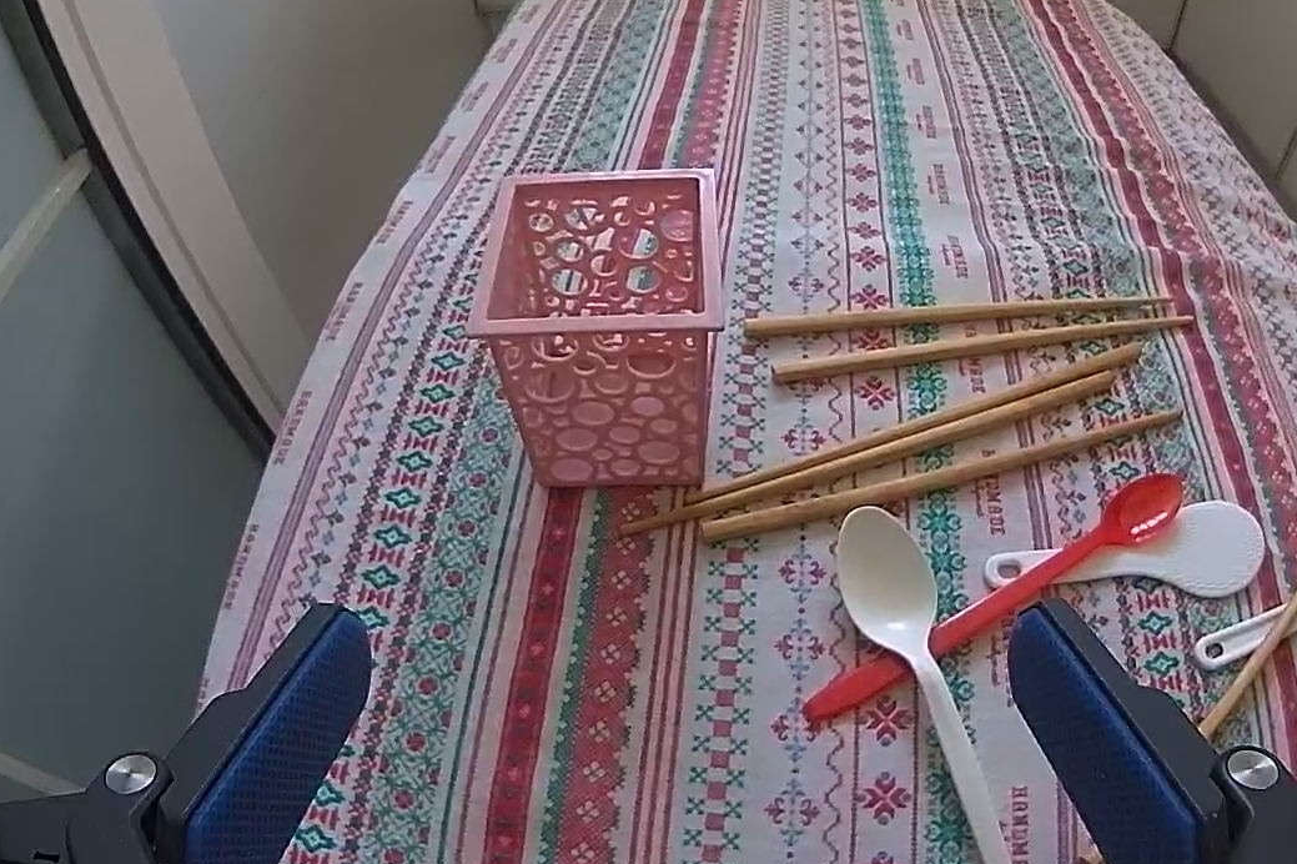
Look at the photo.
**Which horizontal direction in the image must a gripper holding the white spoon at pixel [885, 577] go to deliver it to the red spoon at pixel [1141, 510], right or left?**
Right.

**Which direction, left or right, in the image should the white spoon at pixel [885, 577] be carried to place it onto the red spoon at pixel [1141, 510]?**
Right.

